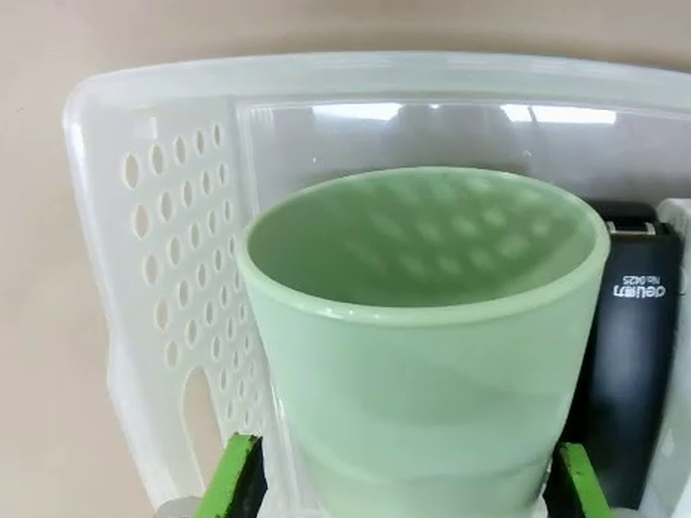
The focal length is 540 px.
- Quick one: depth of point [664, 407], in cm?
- 13.5 cm
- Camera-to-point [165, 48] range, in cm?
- 16.5 cm
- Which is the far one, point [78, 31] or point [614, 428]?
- point [78, 31]
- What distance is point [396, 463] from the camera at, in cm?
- 10.9 cm
